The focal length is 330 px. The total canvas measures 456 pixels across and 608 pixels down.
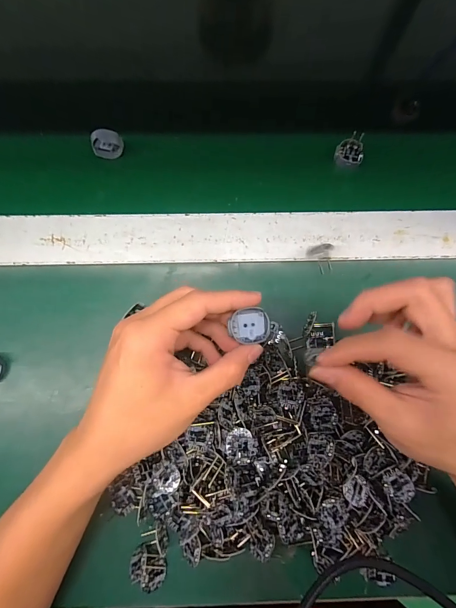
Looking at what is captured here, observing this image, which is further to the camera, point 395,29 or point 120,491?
point 395,29

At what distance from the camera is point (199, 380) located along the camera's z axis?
0.650 ft

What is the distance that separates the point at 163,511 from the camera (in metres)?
0.280

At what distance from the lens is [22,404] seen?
0.305 meters

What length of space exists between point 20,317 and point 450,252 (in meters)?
0.415

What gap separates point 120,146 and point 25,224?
0.397 ft

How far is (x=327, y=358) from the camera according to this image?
199 millimetres

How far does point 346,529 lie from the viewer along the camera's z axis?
0.266 m

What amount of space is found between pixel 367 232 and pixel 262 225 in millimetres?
104

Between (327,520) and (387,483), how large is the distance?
0.189 ft

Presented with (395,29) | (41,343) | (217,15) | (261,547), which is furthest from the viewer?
(217,15)

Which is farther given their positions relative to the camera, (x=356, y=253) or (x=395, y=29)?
(x=395, y=29)

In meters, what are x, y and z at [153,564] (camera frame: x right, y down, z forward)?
(-0.060, 0.213, 0.267)

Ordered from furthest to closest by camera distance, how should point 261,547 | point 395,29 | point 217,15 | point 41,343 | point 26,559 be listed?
point 217,15, point 395,29, point 41,343, point 261,547, point 26,559

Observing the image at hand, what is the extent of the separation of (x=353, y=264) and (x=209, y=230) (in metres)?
0.144

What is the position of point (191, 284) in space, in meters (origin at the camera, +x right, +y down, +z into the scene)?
(-0.034, -0.018, 0.313)

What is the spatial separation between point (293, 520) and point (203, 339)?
0.572 feet

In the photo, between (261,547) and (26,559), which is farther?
(261,547)

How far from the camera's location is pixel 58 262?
32.0 cm

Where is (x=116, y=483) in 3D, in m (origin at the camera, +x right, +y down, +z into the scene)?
(-0.095, 0.154, 0.282)

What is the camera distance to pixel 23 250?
1.068ft

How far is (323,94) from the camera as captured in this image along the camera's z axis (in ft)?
2.491

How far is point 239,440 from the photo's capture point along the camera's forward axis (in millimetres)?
255
